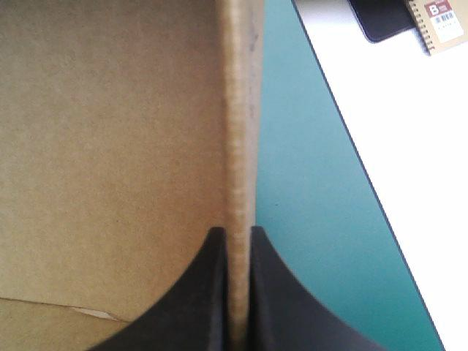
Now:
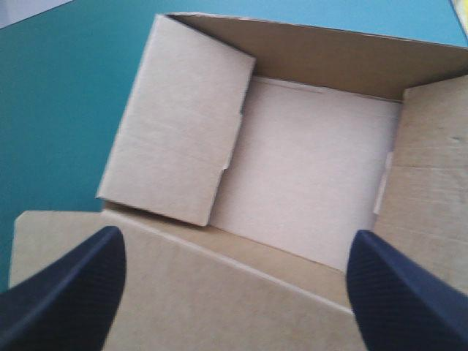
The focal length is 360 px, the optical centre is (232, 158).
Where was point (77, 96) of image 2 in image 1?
out of view
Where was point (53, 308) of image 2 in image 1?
on the gripper
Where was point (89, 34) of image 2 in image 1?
out of view
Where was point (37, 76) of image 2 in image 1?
out of view
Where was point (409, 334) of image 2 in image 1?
on the gripper
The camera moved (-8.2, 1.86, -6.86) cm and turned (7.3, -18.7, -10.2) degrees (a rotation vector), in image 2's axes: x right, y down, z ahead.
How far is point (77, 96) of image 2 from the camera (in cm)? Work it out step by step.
Same point in image 1: out of view, so can't triangulate
Depth ~ 48.1 cm
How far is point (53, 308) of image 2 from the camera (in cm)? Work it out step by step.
Same point in image 1: it moves with the camera, so can't triangulate
Depth ~ 7.7 cm
